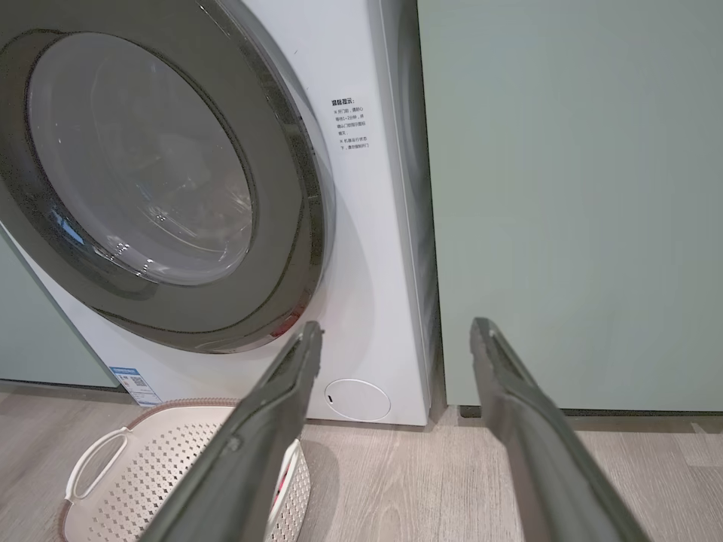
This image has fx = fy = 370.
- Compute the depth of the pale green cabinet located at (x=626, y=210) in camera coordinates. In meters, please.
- Approximately 0.351 m
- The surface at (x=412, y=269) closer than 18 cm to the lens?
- No
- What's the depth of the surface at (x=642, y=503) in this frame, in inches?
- Approximately 18.5 in
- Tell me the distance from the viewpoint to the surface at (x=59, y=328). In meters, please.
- Approximately 0.689 m
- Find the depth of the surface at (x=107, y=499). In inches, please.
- Approximately 20.9 in
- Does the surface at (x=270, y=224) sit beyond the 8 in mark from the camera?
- Yes
